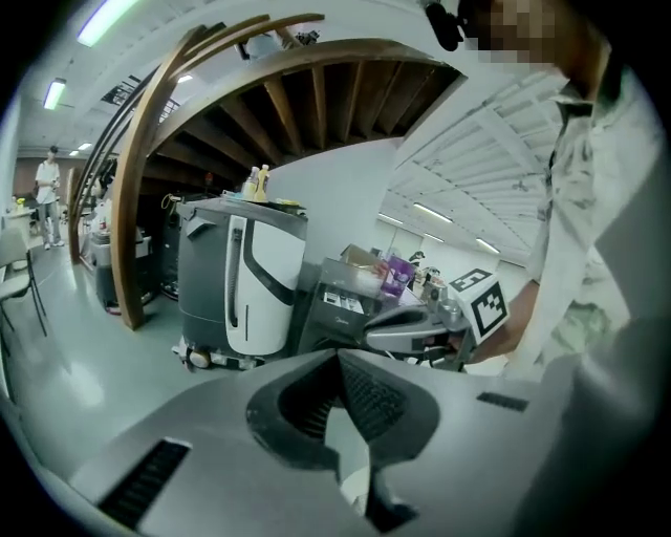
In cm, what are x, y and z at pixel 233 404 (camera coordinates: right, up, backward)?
(-4.1, -5.3, -4.5)

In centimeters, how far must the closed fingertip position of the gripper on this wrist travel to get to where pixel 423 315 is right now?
17.3

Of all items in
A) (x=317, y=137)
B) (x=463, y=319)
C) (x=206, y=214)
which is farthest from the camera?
(x=317, y=137)

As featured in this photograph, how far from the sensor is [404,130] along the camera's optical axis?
1619 mm

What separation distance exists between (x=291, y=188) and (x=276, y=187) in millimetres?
201

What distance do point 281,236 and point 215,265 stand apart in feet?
1.16

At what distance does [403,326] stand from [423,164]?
3291 mm

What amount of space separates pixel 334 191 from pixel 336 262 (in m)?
1.21

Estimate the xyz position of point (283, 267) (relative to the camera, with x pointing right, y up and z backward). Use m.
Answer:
(-0.262, 0.014, -0.781)

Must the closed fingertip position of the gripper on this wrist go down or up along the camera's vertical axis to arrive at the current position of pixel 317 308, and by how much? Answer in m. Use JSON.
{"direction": "down", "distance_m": 0.077}

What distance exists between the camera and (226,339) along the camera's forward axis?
0.77 metres

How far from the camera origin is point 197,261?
63.1 cm

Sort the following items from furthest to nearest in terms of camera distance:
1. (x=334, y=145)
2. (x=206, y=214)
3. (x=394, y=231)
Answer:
(x=394, y=231) > (x=334, y=145) > (x=206, y=214)

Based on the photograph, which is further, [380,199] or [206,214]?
[380,199]

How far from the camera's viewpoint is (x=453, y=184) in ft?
8.07

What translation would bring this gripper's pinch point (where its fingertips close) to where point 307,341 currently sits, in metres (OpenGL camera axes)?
(-0.140, -0.286, -0.606)

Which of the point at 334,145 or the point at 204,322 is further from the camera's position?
the point at 334,145

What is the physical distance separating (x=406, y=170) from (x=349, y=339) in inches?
139.23

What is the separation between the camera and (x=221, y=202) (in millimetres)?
625

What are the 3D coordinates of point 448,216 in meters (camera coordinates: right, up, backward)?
(3.394, 1.633, -4.026)

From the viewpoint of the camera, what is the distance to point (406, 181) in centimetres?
333.5

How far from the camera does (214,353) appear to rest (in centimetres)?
83.3

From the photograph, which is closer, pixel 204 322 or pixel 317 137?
pixel 204 322

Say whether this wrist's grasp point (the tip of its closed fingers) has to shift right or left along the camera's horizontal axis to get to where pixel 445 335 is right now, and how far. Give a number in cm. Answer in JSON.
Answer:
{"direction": "right", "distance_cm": 13.5}

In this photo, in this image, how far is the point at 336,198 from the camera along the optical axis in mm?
1895

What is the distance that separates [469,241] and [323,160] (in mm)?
5488

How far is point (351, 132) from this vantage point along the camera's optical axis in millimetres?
1609
